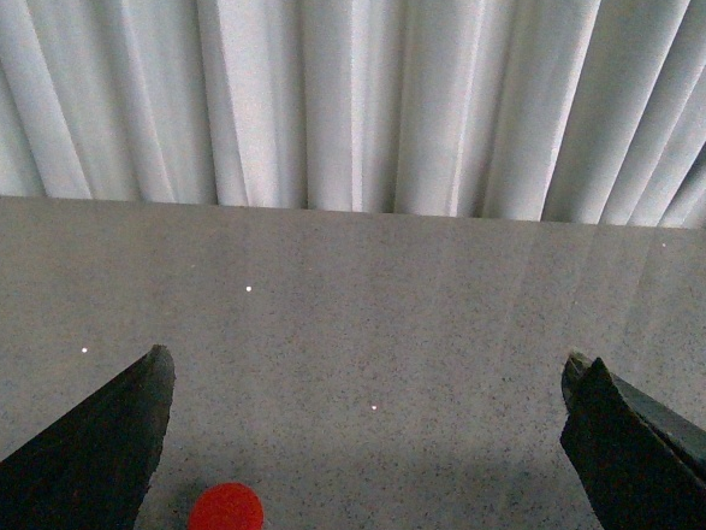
Q: vertical gripper-frame offset to the round red cap?
(A) down 16.7 cm
(B) up 16.7 cm
A: A
Q: Determine if the end effector, advanced 14 cm along its pointing direction, would still be short of the round red cap.
(A) Yes
(B) No
A: B
Q: Which direction, left or right, aligns the end effector with the round red cap?
(A) left
(B) right
A: A
